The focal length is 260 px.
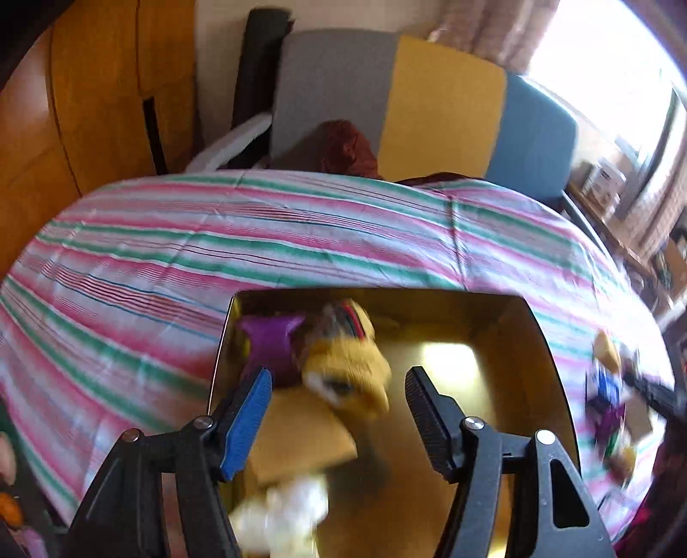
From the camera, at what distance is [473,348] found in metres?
0.240

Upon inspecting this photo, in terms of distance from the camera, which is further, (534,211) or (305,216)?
(534,211)

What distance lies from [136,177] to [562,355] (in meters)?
1.267

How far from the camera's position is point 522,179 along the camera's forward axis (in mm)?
700

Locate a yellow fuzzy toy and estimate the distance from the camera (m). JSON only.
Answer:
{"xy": [348, 365], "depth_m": 0.159}

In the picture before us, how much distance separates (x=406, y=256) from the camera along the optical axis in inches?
12.07

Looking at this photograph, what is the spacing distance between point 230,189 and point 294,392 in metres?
0.342

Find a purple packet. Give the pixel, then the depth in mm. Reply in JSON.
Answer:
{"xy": [271, 339], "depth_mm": 186}

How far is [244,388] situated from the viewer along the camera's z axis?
0.096 meters

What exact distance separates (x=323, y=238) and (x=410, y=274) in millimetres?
112

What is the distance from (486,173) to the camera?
2.388ft

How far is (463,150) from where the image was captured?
0.698 m

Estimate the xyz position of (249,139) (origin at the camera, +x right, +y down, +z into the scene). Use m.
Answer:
(-0.253, -0.459, 0.625)

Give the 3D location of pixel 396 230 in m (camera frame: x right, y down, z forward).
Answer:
(0.078, -0.092, 0.337)

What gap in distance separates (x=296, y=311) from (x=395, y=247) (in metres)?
0.163

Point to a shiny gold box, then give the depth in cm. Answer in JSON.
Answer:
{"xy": [542, 345], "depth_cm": 18.7}

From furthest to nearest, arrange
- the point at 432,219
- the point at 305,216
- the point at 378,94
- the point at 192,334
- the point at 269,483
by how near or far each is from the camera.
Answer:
the point at 378,94, the point at 432,219, the point at 305,216, the point at 192,334, the point at 269,483

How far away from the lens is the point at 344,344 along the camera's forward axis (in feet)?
0.543

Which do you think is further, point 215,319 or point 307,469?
point 215,319

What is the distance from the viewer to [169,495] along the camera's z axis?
0.435 feet

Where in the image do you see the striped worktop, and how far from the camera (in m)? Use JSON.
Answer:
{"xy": [172, 258], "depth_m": 0.279}
